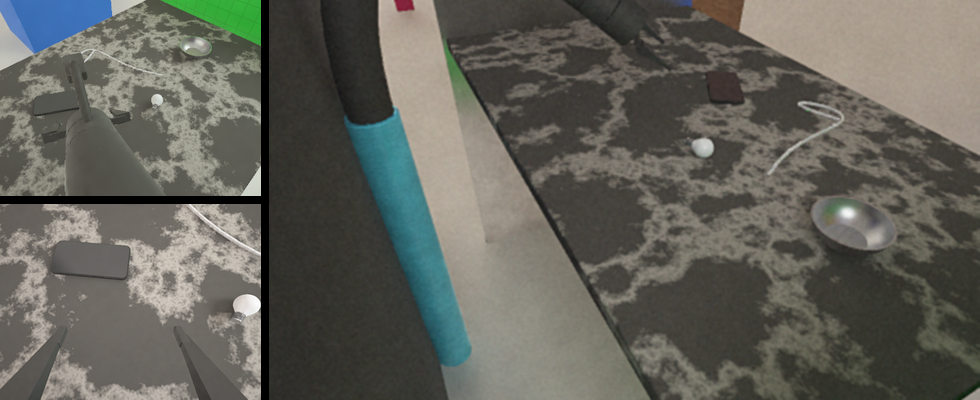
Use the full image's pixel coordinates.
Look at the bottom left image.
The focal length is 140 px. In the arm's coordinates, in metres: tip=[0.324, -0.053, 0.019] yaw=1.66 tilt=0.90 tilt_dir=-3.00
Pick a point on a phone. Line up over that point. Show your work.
Phone: at (91, 260)
Spot straight below the gripper: (124, 334)
Error right in the picture ≈ -0.060 m
Error up in the picture ≈ 0.132 m
Picture right, in the arm's axes = (cos(yaw), sin(yaw)) = (cos(1.66), sin(1.66)) = (-0.089, 0.996)
Picture up, in the arm's axes = (-sin(yaw), cos(yaw)) = (-0.996, -0.089)
Move = error right · picture right + error up · picture up = -0.060 · (-0.089, 0.996) + 0.132 · (-0.996, -0.089) = (-0.126, -0.072) m
New position = tip + move = (0.324, -0.053) + (-0.126, -0.072) = (0.198, -0.125) m
Length of the move = √((-0.126)² + (-0.072)²) = 0.145 m
Lined up already (within 0.02 m)? 0.145 ≥ 0.02, so no
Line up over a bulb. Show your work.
Bulb: at (245, 307)
Spot straight below the gripper: (124, 334)
Error right in the picture ≈ 0.179 m
Error up in the picture ≈ 0.035 m
Picture right, in the arm's axes = (cos(yaw), sin(yaw)) = (cos(1.66), sin(1.66)) = (-0.089, 0.996)
Picture up, in the arm's axes = (-sin(yaw), cos(yaw)) = (-0.996, -0.089)
Move = error right · picture right + error up · picture up = 0.179 · (-0.089, 0.996) + 0.035 · (-0.996, -0.089) = (-0.051, 0.175) m
New position = tip + move = (0.324, -0.053) + (-0.051, 0.175) = (0.273, 0.122) m
Length of the move = √((-0.051)² + 0.175²) = 0.182 m
Lined up already (within 0.02 m)? 0.182 ≥ 0.02, so no
